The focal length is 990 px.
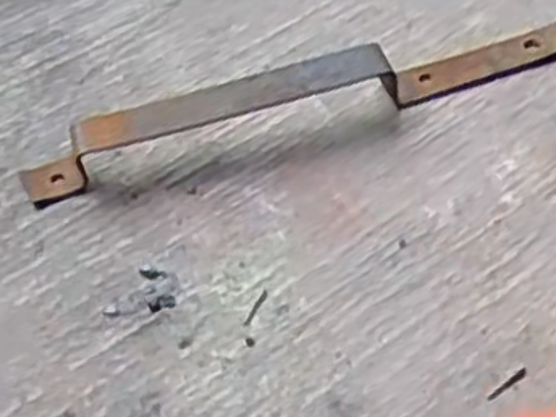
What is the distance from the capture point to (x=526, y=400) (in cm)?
64.8

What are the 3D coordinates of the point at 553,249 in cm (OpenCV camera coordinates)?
(20.3, 3.0, 73.5)

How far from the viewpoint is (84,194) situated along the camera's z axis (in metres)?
0.77

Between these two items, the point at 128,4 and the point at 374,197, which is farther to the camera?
the point at 128,4

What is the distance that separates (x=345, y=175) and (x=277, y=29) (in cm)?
19.6

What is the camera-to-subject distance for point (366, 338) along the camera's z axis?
2.237 ft

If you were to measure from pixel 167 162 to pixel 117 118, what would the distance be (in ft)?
0.18

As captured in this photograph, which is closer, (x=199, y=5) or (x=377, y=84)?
(x=377, y=84)

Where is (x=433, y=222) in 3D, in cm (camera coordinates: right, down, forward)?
(11.8, 1.0, 75.2)

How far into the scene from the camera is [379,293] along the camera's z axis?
0.71m

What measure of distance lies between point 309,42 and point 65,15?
0.760 ft

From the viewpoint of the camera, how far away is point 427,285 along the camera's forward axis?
0.71m

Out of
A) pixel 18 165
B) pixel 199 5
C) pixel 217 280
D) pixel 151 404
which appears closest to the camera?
pixel 151 404

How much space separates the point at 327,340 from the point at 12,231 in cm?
25.5

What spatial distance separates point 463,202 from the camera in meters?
0.77

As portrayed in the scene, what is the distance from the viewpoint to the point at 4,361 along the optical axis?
2.199ft

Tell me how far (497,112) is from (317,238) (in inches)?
8.24

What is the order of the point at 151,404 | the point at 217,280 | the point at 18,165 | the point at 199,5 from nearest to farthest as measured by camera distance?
the point at 151,404
the point at 217,280
the point at 18,165
the point at 199,5

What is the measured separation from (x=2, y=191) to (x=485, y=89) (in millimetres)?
413

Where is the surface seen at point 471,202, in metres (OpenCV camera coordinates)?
(0.149, -0.004, 0.768)

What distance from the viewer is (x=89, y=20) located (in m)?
0.92

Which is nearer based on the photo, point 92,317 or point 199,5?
point 92,317

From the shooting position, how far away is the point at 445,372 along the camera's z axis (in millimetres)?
662
